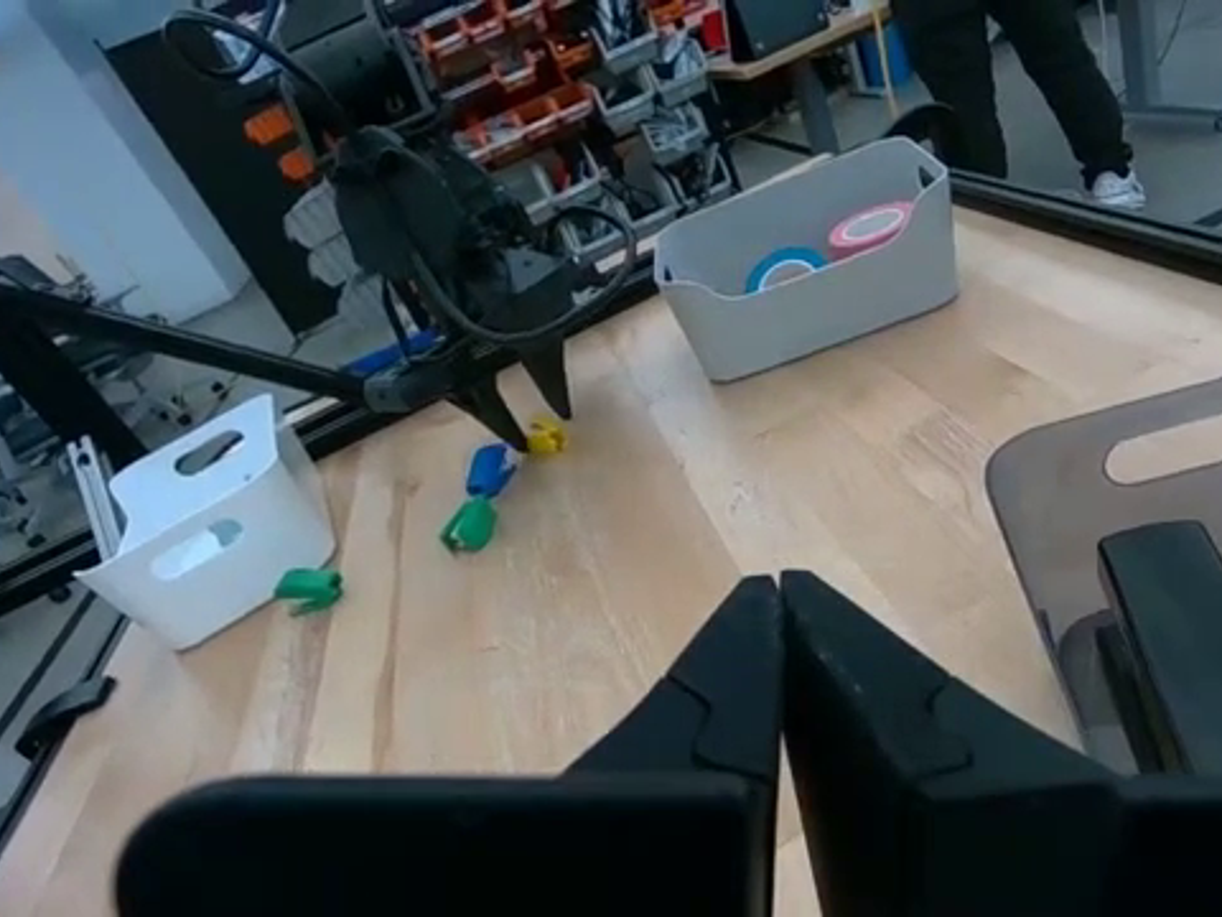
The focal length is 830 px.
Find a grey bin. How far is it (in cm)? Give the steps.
Pixel: (759, 329)
Opposite edges: (674, 314), (950, 208)
Size in the image = √((950 − 674)² + (314 − 208)²) = 296 px
Physical size ≈ 18.1 cm
Depth = focal length × physical size ÷ size in the image = 830 × 18.1 ÷ 296 = 50.8 cm
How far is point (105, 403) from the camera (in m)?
0.68
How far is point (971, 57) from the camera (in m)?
2.17
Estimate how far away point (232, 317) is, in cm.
477.3
